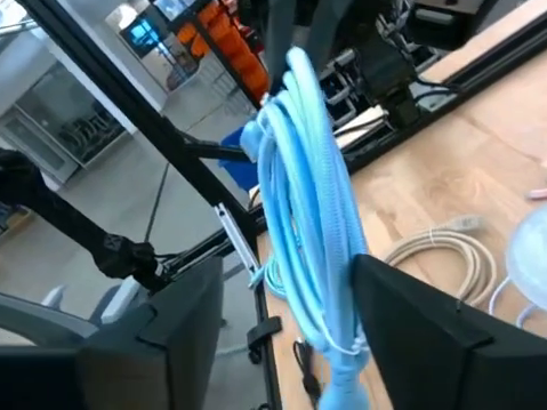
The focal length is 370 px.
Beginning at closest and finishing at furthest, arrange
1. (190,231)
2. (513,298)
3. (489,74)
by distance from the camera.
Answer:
(513,298) → (489,74) → (190,231)

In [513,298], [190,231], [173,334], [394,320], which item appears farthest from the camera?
[190,231]

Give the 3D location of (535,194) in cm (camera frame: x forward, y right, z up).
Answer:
(45.0, 30.7, 1.2)

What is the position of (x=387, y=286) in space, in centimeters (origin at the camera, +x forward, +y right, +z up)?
(8.6, 2.6, -1.8)

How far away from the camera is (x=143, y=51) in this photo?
4710 mm

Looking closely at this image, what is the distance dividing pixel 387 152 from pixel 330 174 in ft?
1.99

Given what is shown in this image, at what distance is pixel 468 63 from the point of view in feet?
2.28

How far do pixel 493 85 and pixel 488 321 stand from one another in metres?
0.70

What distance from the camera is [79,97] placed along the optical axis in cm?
505.4

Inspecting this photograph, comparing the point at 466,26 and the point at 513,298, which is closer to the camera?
the point at 466,26

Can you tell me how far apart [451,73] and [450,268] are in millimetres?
450

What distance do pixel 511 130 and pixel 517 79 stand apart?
0.13 metres

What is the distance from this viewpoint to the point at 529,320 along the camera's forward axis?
0.36 m

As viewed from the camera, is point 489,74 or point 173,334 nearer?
point 173,334

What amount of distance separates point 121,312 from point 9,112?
201.94 inches

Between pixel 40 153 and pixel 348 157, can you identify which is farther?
pixel 40 153

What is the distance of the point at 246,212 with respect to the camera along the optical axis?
72.9 cm

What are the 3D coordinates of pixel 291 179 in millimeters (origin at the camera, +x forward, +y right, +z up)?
(118, 6, 8)

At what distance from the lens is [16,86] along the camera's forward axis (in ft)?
15.42

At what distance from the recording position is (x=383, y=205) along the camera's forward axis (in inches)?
23.35

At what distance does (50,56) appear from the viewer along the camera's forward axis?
4703 mm

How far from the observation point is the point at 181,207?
10.869ft

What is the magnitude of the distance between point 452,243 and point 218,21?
7.601 ft
